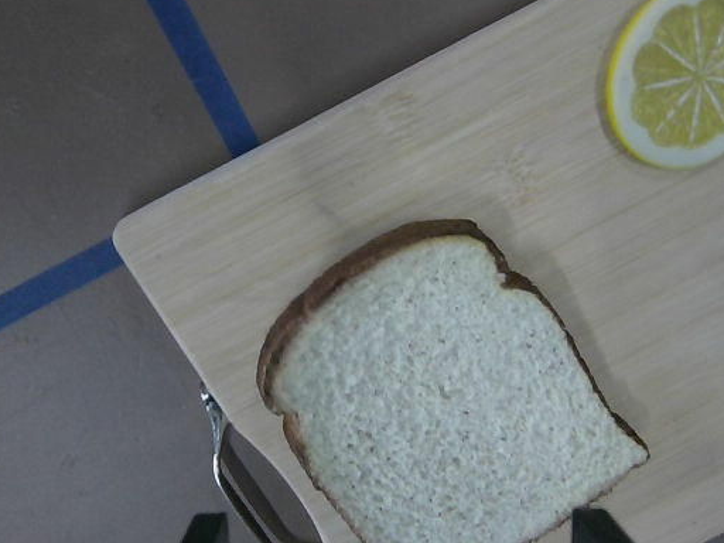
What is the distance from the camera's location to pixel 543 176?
21.8 cm

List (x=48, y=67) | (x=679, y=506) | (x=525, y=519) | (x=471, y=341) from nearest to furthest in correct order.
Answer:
(x=48, y=67)
(x=471, y=341)
(x=525, y=519)
(x=679, y=506)

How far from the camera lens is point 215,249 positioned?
0.206 meters

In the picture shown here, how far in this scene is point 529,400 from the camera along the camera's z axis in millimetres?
231

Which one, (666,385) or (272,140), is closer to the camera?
(272,140)

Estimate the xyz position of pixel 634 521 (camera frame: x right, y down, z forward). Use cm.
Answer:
(11.6, 10.6, 27.8)

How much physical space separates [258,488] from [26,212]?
13.1 centimetres

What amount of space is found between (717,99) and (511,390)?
0.382 feet

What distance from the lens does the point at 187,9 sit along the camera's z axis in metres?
0.196

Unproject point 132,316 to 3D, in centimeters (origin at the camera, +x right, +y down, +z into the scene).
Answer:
(-7.8, 1.5, 22.2)

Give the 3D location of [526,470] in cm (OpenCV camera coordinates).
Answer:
(6.1, 7.3, 24.1)

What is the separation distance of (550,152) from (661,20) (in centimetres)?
5.0

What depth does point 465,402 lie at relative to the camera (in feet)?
0.745

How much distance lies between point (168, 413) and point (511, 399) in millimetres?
123

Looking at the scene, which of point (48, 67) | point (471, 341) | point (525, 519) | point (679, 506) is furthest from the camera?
point (679, 506)

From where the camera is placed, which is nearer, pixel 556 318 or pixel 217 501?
pixel 556 318

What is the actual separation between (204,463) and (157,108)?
0.427 ft

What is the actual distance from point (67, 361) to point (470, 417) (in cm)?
14.1

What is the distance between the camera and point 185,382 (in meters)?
0.234

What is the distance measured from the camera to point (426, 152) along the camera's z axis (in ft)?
0.685

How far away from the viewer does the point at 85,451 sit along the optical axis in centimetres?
23.5

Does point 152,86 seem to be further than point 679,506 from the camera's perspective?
No

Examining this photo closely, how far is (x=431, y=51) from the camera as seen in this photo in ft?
0.700
